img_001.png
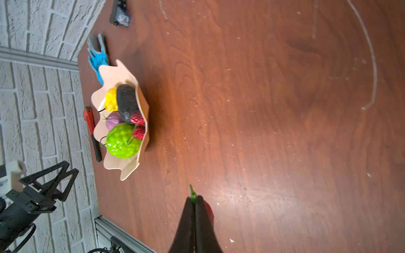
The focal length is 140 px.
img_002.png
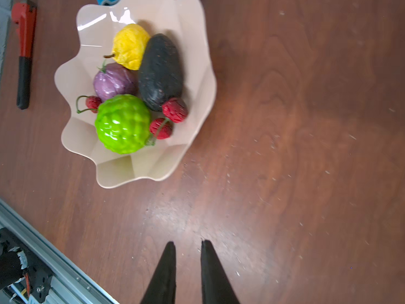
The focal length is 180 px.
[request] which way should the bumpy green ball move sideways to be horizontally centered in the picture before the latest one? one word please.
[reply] Right
